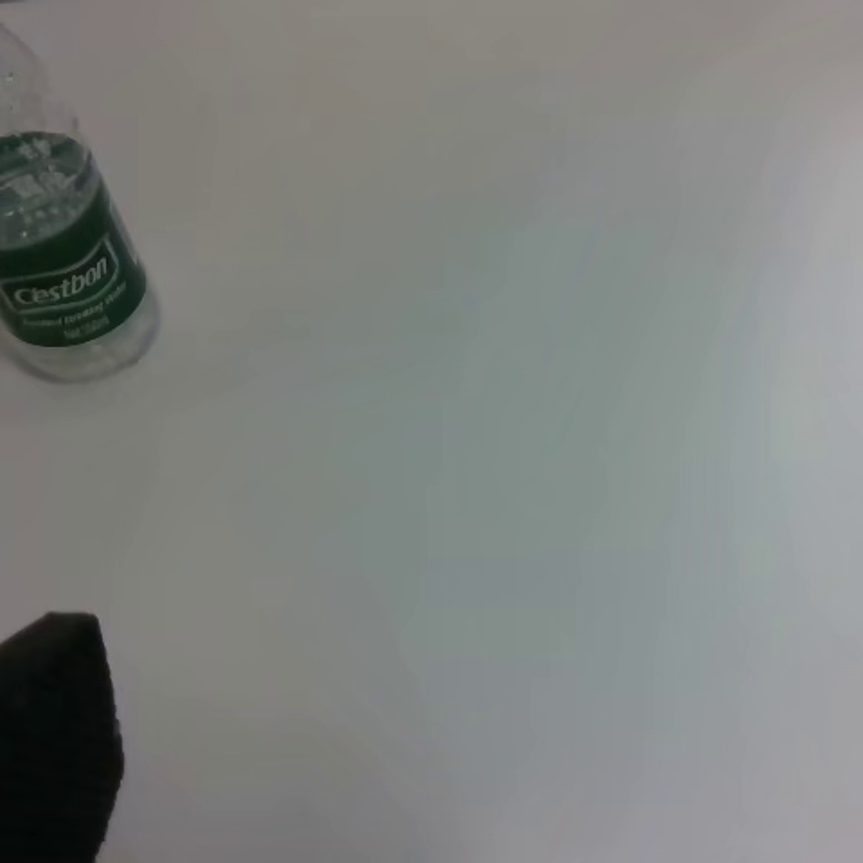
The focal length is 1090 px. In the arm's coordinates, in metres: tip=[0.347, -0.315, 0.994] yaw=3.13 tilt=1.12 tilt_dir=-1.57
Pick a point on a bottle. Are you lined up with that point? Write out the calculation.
Bottle: at (51, 256)
Where the gripper would land, going straight down: below the picture
Error right in the picture ≈ -0.126 m
Error up in the picture ≈ 0.168 m
Picture right, in the arm's axes = (cos(yaw), sin(yaw)) = (cos(3.13), sin(3.13)) = (-1.000, 0.012)
Picture up, in the arm's axes = (-sin(yaw), cos(yaw)) = (-0.012, -1.000)
Move = error right × picture right + error up × picture up = -0.126 × (-1.000, 0.012) + 0.168 × (-0.012, -1.000) = (0.124, -0.170) m
New position = tip + move = (0.347, -0.315) + (0.124, -0.170) = (0.471, -0.485) m
Distance to move = √(0.124² + (-0.170)²) = 0.210 m
Lined up (within 0.02 m)? 0.210 ≥ 0.02, so no
